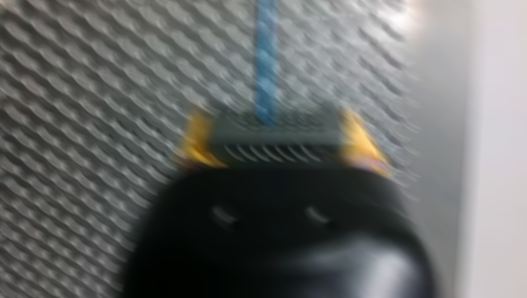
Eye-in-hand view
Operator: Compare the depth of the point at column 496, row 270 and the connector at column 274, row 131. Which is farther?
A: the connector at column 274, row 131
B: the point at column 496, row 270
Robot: B
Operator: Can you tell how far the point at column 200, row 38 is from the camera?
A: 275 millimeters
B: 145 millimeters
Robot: A
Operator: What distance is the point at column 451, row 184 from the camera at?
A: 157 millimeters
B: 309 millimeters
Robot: B
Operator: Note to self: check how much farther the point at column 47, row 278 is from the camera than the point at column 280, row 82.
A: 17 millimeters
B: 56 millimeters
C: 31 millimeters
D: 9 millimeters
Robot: B
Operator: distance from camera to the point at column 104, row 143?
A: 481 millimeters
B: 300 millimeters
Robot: B
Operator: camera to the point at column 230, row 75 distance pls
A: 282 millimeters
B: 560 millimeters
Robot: A
